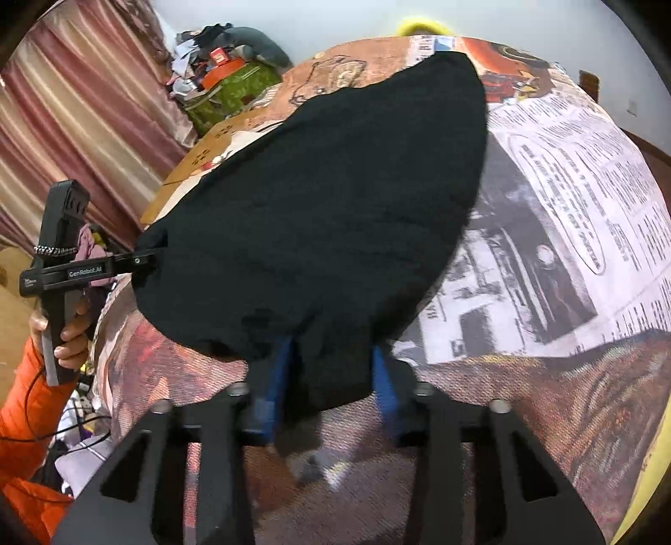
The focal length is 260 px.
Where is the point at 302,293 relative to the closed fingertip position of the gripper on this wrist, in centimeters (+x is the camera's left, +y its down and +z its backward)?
(1.4, -2.9, -0.4)

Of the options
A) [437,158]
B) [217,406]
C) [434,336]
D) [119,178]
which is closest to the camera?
[217,406]

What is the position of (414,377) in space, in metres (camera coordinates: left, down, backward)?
(-0.030, 0.034, -0.081)

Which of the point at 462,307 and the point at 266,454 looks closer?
the point at 266,454

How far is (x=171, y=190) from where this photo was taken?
67.6 centimetres

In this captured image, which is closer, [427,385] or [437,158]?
[427,385]

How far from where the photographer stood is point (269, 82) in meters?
1.301

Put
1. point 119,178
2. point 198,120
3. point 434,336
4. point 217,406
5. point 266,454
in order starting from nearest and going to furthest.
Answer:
point 217,406, point 266,454, point 434,336, point 119,178, point 198,120

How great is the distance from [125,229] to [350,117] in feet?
5.569

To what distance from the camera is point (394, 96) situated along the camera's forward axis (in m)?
0.200

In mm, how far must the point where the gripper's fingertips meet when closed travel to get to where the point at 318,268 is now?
44

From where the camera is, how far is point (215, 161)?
1.518 feet

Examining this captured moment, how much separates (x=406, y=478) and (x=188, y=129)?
6.722 ft

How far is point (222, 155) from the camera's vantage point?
471 millimetres

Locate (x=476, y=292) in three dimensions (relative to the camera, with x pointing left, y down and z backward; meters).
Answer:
(-0.081, 0.008, -0.125)

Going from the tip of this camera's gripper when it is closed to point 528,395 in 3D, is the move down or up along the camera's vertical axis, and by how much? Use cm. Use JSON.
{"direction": "down", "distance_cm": 1.8}

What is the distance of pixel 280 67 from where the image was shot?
1.262m

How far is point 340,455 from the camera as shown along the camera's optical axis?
0.087 metres

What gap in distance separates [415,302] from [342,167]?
0.365 feet

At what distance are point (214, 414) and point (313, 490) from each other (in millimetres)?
55

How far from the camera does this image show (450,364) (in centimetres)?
10.9

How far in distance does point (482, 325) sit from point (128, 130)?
75.76 inches

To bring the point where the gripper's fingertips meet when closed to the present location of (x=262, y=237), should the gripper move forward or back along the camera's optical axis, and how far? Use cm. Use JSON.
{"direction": "forward", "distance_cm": 4.2}

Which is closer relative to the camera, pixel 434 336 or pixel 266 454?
pixel 266 454

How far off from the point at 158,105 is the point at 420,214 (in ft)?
6.607

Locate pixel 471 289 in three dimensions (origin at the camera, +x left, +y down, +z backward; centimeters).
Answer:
(-7.9, 0.6, -12.7)

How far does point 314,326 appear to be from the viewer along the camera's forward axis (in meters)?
0.119
